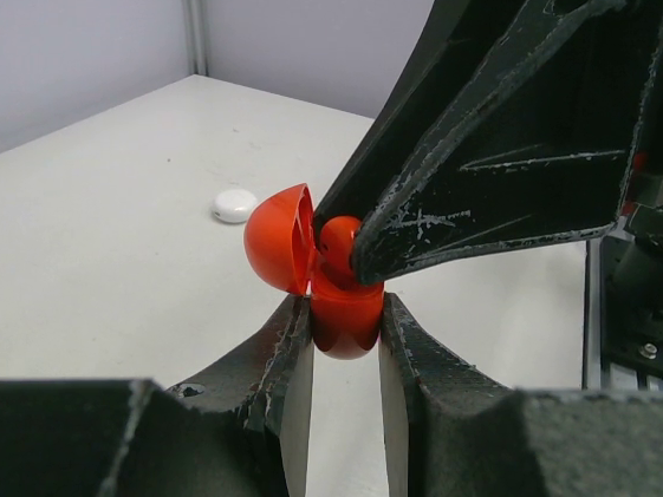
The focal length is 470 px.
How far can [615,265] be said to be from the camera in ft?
1.595

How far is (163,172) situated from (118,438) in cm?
59.2

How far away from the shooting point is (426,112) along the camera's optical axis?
0.421ft

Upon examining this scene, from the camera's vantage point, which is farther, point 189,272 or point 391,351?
point 189,272

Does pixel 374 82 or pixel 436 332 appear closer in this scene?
pixel 436 332

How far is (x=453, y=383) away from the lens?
0.078 m

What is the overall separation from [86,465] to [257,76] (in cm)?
90.5

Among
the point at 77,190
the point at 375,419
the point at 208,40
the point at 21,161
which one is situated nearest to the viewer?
the point at 375,419

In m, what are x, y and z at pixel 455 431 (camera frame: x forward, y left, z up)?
(0.043, -0.012, -0.017)

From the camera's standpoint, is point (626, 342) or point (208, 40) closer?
point (626, 342)

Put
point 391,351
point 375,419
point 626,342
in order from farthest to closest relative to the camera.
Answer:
1. point 626,342
2. point 375,419
3. point 391,351

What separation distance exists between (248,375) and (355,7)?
0.759 metres

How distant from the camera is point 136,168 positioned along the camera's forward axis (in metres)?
0.588

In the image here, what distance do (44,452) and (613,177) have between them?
0.446ft

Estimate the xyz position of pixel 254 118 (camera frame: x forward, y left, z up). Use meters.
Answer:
(0.731, 0.120, 0.204)

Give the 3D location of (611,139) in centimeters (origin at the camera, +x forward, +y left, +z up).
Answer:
(11.9, -7.4, 2.9)

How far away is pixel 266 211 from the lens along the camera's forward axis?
0.129 metres

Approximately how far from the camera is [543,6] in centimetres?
10.4

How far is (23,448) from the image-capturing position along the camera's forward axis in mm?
32

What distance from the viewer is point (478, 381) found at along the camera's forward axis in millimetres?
79

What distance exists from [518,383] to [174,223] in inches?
14.65

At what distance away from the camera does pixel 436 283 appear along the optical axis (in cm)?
45.4

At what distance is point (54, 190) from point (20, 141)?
165 millimetres
